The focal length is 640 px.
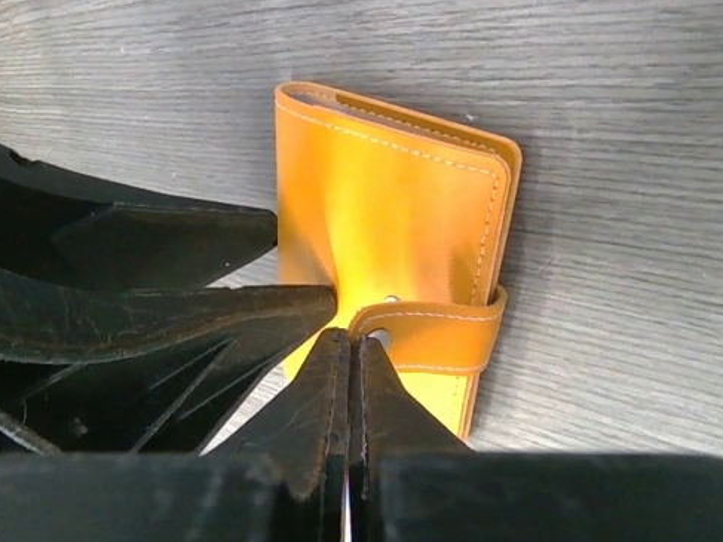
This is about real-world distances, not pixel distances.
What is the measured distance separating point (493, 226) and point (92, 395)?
0.342 feet

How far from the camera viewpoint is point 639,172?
0.143m

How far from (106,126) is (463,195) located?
6.99 inches

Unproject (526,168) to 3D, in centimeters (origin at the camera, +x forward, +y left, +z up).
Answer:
(15.9, -4.1, 2.6)

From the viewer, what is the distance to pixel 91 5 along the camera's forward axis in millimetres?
241

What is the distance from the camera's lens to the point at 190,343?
0.533 ft

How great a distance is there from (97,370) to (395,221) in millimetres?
82

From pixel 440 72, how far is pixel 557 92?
1.23 inches

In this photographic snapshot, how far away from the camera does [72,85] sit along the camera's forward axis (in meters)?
0.272

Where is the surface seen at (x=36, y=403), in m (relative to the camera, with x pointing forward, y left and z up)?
(0.134, 0.068, -0.028)

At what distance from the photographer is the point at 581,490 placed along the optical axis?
0.108 feet

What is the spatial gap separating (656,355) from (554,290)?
0.096ft

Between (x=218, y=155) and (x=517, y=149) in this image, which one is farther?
(x=218, y=155)

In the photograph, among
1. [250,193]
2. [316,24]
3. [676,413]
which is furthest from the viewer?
[250,193]

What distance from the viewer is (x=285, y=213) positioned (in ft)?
0.653

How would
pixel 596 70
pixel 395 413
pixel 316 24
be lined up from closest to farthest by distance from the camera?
1. pixel 395 413
2. pixel 596 70
3. pixel 316 24

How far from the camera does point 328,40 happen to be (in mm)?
180

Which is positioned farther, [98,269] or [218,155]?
[218,155]

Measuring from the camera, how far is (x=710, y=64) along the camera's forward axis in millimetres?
126

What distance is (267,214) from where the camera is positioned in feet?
0.684

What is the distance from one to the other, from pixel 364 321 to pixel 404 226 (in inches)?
1.31

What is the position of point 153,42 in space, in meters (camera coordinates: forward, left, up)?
(0.228, 0.074, 0.081)
